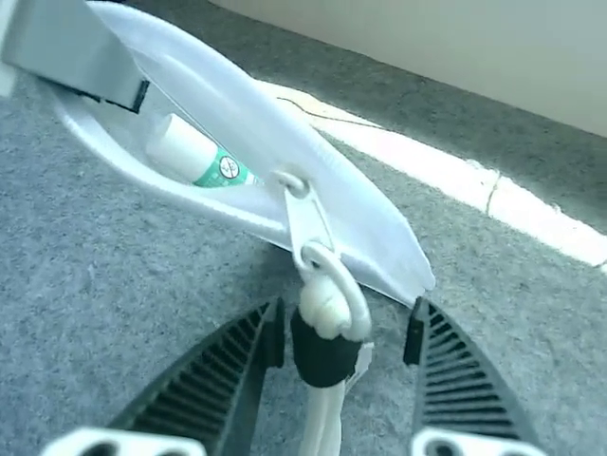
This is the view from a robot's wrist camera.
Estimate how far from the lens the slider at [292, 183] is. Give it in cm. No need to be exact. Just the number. 14
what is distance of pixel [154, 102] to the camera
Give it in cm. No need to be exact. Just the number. 15
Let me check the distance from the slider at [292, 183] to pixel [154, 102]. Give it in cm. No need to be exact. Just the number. 6
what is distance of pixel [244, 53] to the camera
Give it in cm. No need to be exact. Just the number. 51
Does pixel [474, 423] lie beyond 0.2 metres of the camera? No
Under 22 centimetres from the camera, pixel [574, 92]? No
